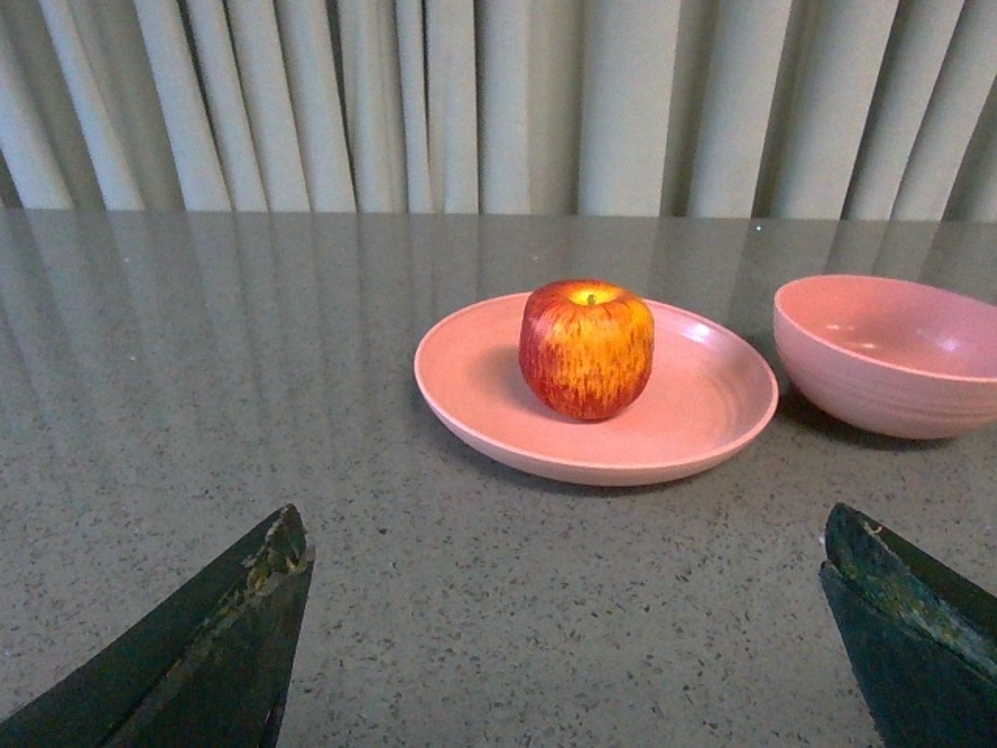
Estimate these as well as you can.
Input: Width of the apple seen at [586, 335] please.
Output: 0.066 m
